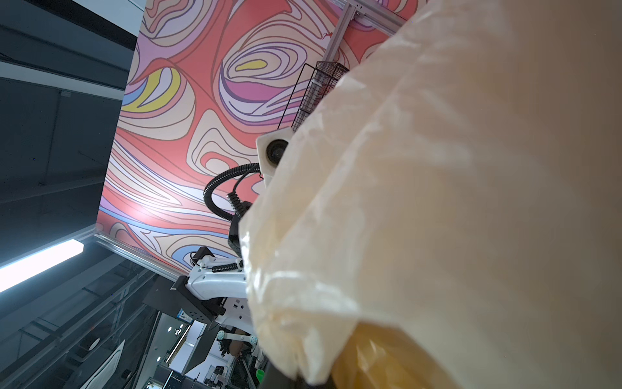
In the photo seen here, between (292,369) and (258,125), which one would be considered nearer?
(292,369)

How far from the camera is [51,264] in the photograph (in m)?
0.672

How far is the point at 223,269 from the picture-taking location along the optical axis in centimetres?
36.1

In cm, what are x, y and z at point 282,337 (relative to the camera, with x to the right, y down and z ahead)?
(-0.5, 4.6, 7.3)

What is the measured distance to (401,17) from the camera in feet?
2.003

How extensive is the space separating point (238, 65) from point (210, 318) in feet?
2.167

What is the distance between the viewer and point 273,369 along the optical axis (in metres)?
0.061

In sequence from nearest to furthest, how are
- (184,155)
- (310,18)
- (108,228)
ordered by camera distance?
(310,18), (184,155), (108,228)

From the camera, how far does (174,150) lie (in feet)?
2.481

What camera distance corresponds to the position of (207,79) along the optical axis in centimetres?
70.2

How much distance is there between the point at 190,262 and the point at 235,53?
0.719 metres

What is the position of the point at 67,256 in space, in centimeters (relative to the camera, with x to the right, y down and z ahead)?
(-76.1, 19.5, 71.4)

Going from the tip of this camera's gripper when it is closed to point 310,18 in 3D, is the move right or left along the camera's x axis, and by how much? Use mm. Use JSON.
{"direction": "right", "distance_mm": 37}

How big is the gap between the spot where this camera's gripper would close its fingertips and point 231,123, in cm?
72.1

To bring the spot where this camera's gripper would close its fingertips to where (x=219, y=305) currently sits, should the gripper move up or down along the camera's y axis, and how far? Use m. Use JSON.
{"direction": "down", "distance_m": 0.152}

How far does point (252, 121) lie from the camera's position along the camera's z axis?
2.359 feet

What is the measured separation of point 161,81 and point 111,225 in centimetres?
54.4

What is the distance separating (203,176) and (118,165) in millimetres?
311

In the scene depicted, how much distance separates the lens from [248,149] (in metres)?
0.739

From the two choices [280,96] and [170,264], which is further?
[170,264]

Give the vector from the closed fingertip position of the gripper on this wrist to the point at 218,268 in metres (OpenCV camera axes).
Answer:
(-0.134, 0.068, 0.271)

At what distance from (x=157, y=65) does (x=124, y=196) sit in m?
0.448

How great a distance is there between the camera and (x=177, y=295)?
376 mm

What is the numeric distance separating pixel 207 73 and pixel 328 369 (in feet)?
2.672

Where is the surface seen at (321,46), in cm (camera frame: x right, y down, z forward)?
(7.1, -41.9, 66.1)

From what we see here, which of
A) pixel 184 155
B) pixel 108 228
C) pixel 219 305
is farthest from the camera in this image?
pixel 108 228

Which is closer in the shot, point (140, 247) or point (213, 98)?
point (213, 98)
